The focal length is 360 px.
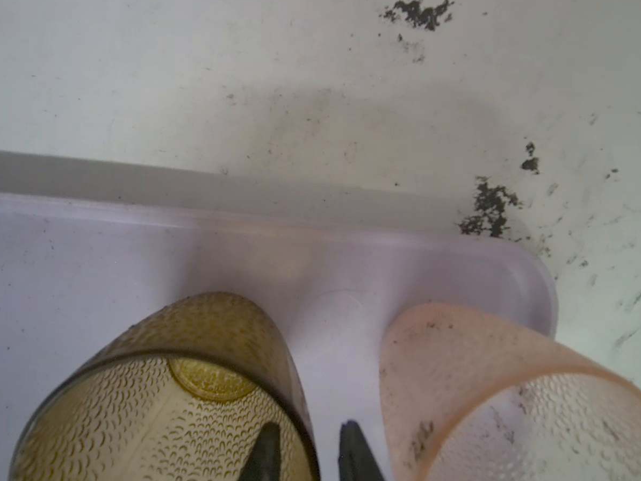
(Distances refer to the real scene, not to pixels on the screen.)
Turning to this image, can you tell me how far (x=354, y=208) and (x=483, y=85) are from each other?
0.248ft

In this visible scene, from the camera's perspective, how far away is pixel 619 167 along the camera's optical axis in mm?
172

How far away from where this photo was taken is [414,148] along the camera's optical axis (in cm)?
16.0

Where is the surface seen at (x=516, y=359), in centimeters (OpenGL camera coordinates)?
(5.2, -3.0, -9.8)

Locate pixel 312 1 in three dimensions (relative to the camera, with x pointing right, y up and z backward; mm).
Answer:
(-3, 91, -146)

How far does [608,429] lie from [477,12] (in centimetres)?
15.3

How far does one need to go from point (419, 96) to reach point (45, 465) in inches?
6.75

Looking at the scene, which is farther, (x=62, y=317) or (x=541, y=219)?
(x=541, y=219)

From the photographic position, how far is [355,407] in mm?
176

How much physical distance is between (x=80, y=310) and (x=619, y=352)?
258 millimetres

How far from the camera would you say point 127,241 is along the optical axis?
0.149 metres

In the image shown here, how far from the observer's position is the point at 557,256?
0.177m

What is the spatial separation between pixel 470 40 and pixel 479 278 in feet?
0.320

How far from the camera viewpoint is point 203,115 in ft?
0.484

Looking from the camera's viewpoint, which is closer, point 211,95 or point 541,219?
point 211,95

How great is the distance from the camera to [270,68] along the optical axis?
148mm

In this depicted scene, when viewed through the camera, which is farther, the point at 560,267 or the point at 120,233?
the point at 560,267

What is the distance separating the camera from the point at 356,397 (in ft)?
0.573

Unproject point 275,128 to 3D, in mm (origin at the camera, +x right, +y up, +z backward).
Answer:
(-19, 44, -152)

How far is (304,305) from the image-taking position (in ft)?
0.536
